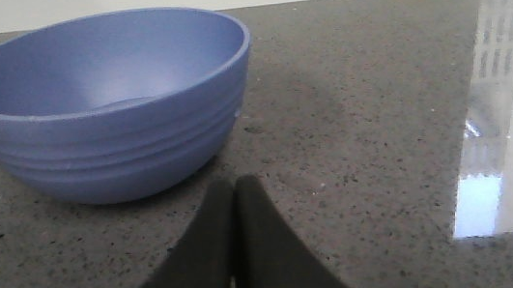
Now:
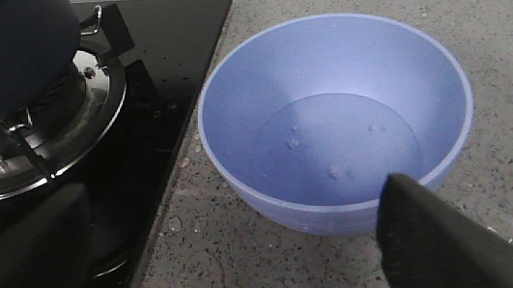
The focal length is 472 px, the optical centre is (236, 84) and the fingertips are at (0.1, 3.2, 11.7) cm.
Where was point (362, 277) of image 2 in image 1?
[151, 252]
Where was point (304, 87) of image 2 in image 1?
[103, 93]
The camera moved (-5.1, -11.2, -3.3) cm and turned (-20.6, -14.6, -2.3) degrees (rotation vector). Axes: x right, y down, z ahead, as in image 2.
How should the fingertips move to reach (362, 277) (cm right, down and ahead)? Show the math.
Match in image 1: (151, 252)
Lens distortion: small
With the camera's turn undone = (151, 252) rotated by (20.6, 14.6, 2.3) degrees = (272, 73)
Parallax in y = 73 - 277 = -204 px
Pixels from centre = 73 - 84 = -11 px
Depth = (focal length * move down - pixels from centre * move ahead) / parallax = (472 * (-11.2) - (-11) * (-3.3)) / (-204) = (-5286.4 - 36.3) / (-204) = -5322.7 / (-204) = 26.1 cm
Right of the camera = (x - centre x) * depth / focal length = (362 - 236) * 26.1 / 472 = 7.0 cm
Down from the camera = (y - centre y) * depth / focal length = (277 - 84) * 26.1 / 472 = 10.7 cm
From the fingertips = (right, down, depth) - fingertips = (7.0, 10.7, 26.1) - (0.1, 3.2, 11.7) = (6.9, 7.5, 14.4) cm
If I closed now, would that point be between the fingertips? no
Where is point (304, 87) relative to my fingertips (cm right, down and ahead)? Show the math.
Match in image 1: (103, 93)
Lens distortion: small
With the camera's turn undone = (103, 93) rotated by (20.6, 14.6, 2.3) degrees = (227, -84)
Parallax in y = -84 - 87 = -171 px
Pixels from centre = -84 - 84 = -168 px
Depth = (focal length * move down - pixels from centre * move ahead) / parallax = (472 * (-11.2) - (-168) * (-3.3)) / (-171) = (-5286.4 - 554.4) / (-171) = -5840.8 / (-171) = 34.2 cm
Right of the camera = (x - centre x) * depth / focal length = (304 - 236) * 34.2 / 472 = 4.9 cm
Down from the camera = (y - centre y) * depth / focal length = (87 - 84) * 34.2 / 472 = 0.2 cm
From the fingertips = (right, down, depth) - fingertips = (4.9, 0.2, 34.2) - (0.1, 3.2, 11.7) = (4.8, -3.0, 22.5) cm
If I closed now, would that point be between the fingertips? no
